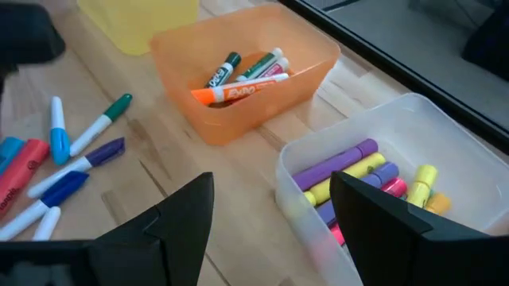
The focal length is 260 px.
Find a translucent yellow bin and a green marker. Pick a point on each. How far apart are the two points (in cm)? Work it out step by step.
Translucent yellow bin: pixel (130, 20), depth ≈ 30.2 cm
Green marker: pixel (119, 106), depth ≈ 27.8 cm
Offset across the image ≈ 10.5 cm
Depth offset = 30.2 - 27.8 = 2.4 cm
Straight-line distance = sqrt(offset across the image^2 + depth offset^2) = sqrt(10.5^2 + 2.4^2) = 10.8 cm
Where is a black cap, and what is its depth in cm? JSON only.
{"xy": [234, 59], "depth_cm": 34.0}
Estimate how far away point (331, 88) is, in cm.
35.8
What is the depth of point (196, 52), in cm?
31.3
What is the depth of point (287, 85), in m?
0.266
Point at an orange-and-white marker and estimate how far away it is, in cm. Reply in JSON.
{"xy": [227, 92], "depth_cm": 27.8}
